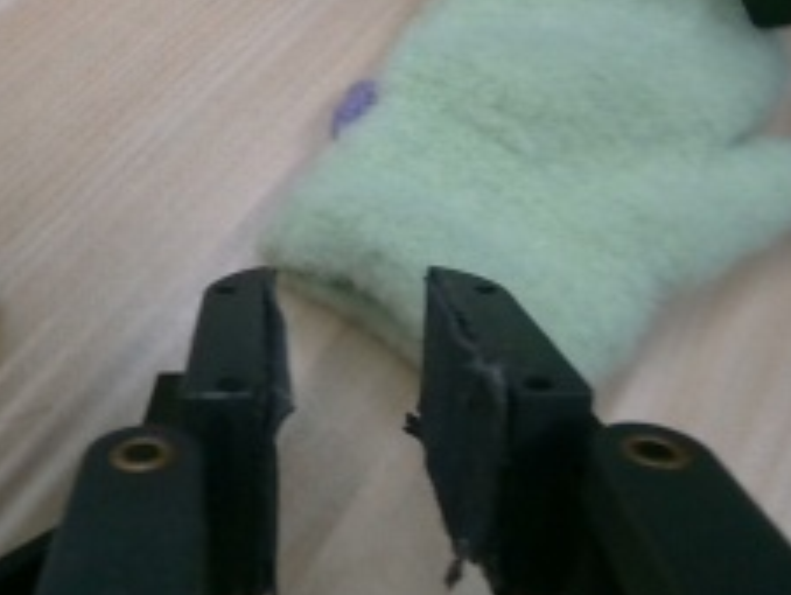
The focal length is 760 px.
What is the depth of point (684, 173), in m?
0.132
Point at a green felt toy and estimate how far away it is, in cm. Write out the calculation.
Position in the image: (561, 166)
Edge pixels: (399, 47), (717, 271)
Span in pixels = sqrt((717 - 399)^2 + (271 - 47)^2) = 389 px
Actual span ≈ 6.8 cm
Depth = focal length * actual span / span in pixels = 760 * 6.8 / 389 = 13.3 cm
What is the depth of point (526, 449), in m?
0.071
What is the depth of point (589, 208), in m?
0.126
